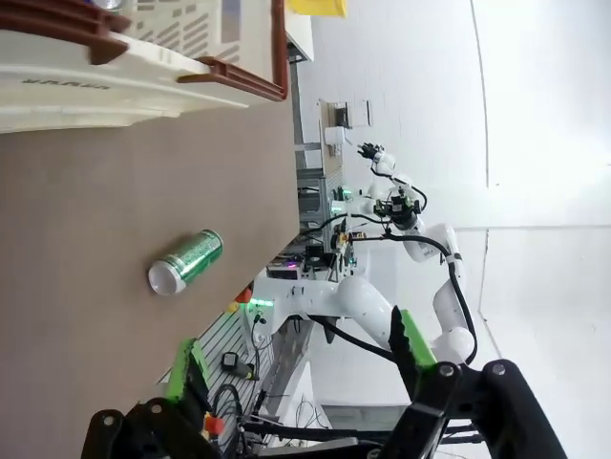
(1) Is the can small enough across to fit a 0.03m opening?
A) No B) Yes
Solution: A) No
(2) How far back from the lens is the basket?
A) 0.066m B) 0.139m C) 0.031m D) 0.296m
Solution: B) 0.139m
(3) distance the can @ (183, 260) and the basket @ (143, 67)
A) 0.222m B) 0.320m C) 0.460m D) 0.663m
Solution: B) 0.320m
(4) What's the distance from my viewpoint to the can?
A) 0.172m B) 0.428m C) 0.271m D) 0.109m
Solution: B) 0.428m
